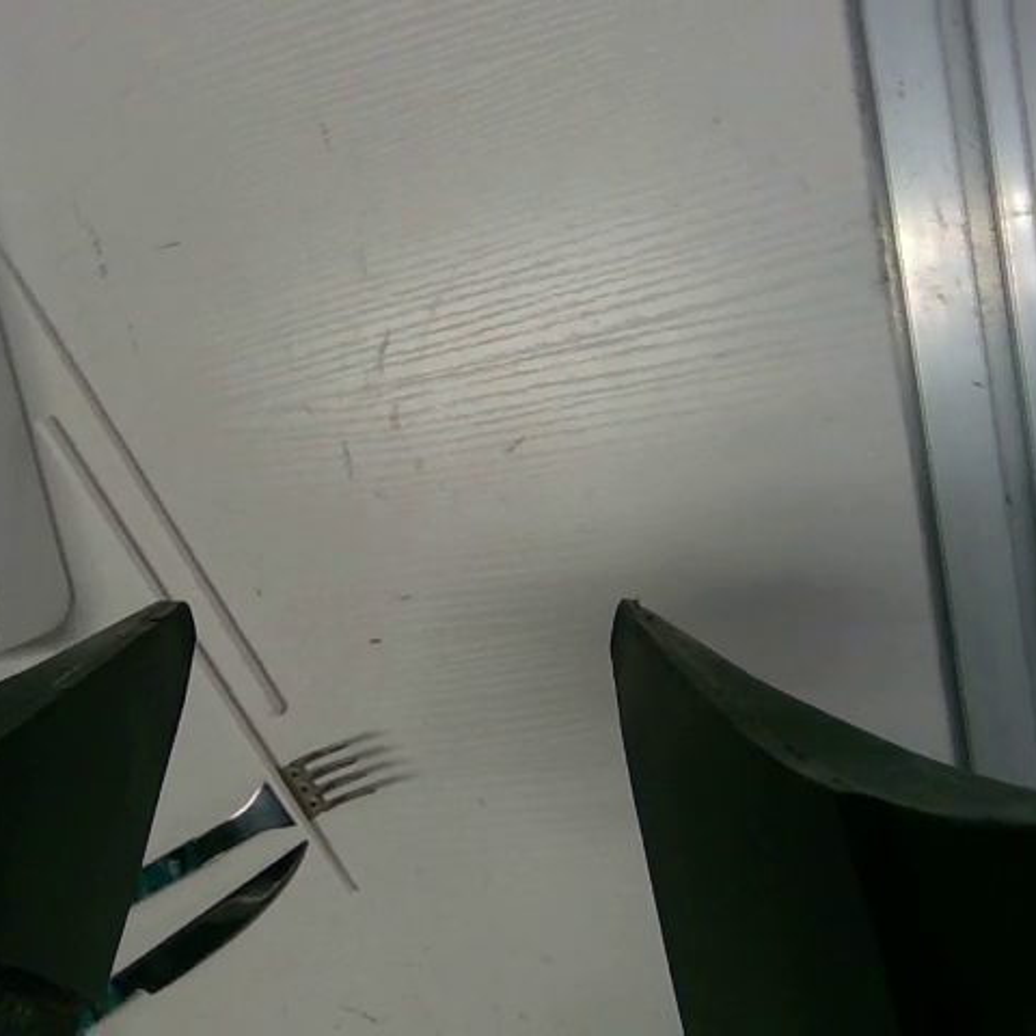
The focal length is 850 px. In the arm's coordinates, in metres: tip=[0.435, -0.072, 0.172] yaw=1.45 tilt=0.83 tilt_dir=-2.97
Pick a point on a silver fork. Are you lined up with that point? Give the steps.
Silver fork: pixel (352, 767)
Going straight down, the gripper lands at: (552, 533)
Gap right in the picture ≈ -0.078 m
Gap up in the picture ≈ -0.097 m
Picture right, in the arm's axes = (cos(yaw), sin(yaw)) = (cos(1.45), sin(1.45)) = (0.121, 0.993)
Picture up, in the arm's axes = (-sin(yaw), cos(yaw)) = (-0.993, 0.121)
Move = gap right × picture right + gap up × picture up = -0.078 × (0.121, 0.993) + (-0.097) × (-0.993, 0.121) = (0.087, -0.089) m
New position = tip + move = (0.435, -0.072) + (0.087, -0.089) = (0.522, -0.161) m
Length of the move = √(0.087² + (-0.089)²) = 0.124 m
Lined up (within 0.02 m)? 0.124 ≥ 0.02, so no
